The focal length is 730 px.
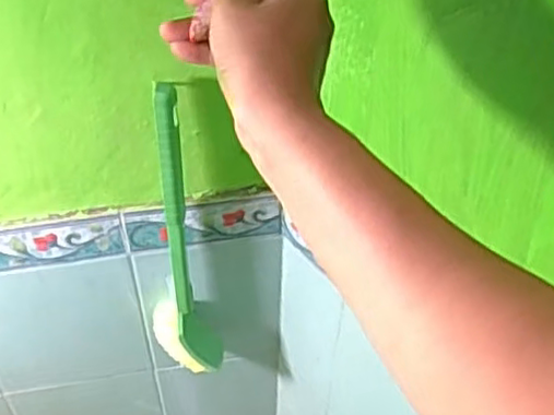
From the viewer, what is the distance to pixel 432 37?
539 millimetres

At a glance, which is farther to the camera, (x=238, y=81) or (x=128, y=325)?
(x=128, y=325)

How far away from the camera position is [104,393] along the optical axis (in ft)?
3.442

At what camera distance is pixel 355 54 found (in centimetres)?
62.2

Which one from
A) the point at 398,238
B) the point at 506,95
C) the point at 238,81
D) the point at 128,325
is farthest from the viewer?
the point at 128,325

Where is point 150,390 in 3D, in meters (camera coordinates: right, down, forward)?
(-0.184, 0.266, 1.057)

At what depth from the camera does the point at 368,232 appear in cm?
34.9

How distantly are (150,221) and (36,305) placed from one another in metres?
0.192

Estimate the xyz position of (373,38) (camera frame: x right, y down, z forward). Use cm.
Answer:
(7.8, -13.7, 59.6)

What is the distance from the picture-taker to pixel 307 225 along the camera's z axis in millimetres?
393

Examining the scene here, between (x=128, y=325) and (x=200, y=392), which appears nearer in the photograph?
(x=128, y=325)

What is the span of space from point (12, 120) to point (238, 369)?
53.4 cm

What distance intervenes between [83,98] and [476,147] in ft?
1.164

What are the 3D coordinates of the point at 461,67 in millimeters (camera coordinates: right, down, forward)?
(132, -101, 526)

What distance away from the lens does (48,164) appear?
0.723m

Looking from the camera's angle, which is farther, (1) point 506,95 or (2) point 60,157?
(2) point 60,157

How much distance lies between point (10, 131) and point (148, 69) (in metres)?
0.148

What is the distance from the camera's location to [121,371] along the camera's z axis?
100.8 cm

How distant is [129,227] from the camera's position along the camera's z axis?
0.800m

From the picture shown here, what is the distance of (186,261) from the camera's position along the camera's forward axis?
0.834m

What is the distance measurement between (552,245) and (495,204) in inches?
2.13

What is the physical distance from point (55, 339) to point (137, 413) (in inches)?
9.55

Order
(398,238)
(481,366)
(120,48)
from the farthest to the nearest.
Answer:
(120,48) → (398,238) → (481,366)
